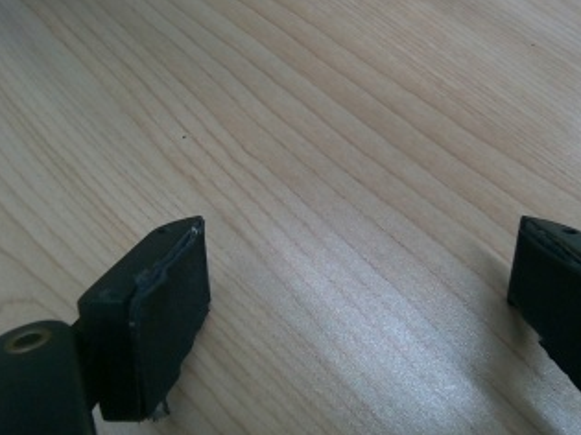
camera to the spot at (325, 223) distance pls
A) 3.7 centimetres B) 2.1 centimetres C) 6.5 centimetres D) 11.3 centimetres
D
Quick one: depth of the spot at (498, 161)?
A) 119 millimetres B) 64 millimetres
A
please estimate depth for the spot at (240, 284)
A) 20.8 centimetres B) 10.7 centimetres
B
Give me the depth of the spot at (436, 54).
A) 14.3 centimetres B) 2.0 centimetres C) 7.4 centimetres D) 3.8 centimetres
A
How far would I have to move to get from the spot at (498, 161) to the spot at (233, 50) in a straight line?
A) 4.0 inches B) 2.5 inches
A
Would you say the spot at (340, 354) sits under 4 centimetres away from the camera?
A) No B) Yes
A
